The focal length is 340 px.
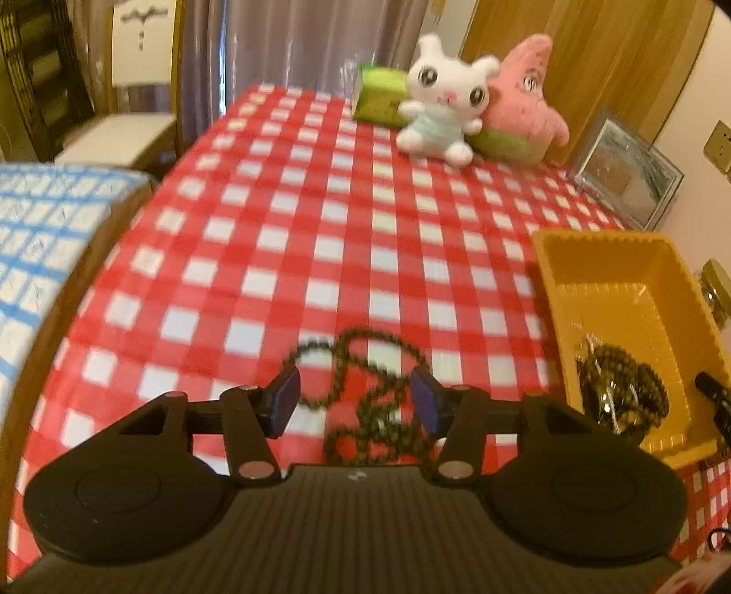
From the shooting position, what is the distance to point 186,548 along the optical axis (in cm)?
3.6

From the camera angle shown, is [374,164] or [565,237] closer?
[565,237]

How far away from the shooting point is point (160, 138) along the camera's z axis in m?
0.99

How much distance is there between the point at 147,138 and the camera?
935mm

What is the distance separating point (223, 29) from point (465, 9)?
3.678 feet

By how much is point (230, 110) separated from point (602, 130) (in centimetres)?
66.1

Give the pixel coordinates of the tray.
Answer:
(553,274)

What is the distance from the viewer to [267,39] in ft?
3.58

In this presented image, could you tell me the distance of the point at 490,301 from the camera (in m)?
0.32

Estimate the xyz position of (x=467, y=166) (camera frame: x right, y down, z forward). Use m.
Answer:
(0.171, -0.191, 0.483)

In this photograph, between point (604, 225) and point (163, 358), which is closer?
point (163, 358)

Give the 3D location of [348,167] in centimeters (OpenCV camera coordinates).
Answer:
(-1.1, -15.5, 41.1)

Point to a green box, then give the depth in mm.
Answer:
[379, 94], 452 mm

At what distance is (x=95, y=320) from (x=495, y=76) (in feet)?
2.01

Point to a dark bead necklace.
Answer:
(369, 397)

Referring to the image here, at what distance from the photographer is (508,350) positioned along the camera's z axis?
287 mm

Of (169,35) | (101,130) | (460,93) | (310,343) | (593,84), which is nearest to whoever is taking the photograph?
(310,343)

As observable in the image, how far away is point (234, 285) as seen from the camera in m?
0.27

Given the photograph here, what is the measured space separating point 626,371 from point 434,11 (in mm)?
953

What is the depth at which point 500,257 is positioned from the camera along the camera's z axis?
364mm
